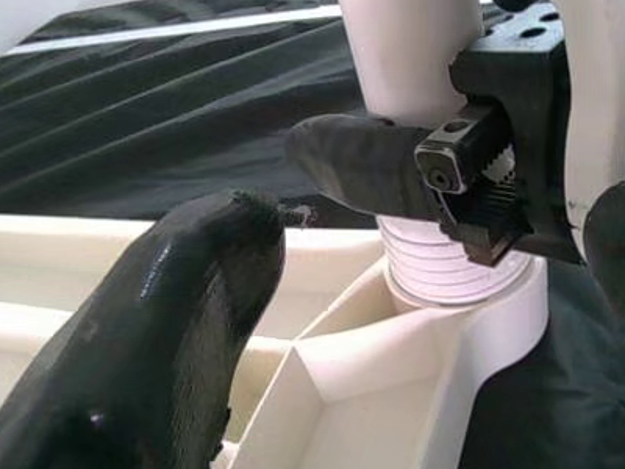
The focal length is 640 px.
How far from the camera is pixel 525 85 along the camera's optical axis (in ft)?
0.45

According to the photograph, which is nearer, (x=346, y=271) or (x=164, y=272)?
(x=164, y=272)

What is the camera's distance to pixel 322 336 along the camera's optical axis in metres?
0.22

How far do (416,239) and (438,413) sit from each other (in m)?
0.06

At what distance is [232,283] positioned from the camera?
8.1cm

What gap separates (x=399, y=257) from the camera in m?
0.22

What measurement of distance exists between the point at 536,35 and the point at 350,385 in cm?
13.9

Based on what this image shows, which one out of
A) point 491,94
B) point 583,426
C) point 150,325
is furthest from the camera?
point 583,426

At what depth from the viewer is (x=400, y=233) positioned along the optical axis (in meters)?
0.21

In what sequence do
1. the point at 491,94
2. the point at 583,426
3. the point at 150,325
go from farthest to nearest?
the point at 583,426
the point at 491,94
the point at 150,325

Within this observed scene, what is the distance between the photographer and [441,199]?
16.9 cm

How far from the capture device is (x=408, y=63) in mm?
170

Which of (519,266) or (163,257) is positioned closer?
(163,257)

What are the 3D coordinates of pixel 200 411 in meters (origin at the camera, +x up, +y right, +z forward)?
(-0.019, -0.012, 0.071)

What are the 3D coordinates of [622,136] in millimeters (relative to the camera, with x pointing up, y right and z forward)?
(20, 63, 121)

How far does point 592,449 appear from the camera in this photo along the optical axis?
0.675ft

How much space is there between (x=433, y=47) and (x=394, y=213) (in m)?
0.05

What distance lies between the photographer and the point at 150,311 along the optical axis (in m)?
0.07

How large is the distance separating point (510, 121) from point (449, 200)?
2.9 centimetres

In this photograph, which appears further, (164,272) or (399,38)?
(399,38)

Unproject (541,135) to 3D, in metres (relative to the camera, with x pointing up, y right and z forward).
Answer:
(0.023, 0.052, 0.139)

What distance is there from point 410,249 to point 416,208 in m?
0.03

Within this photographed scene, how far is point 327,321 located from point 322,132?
2.69 inches
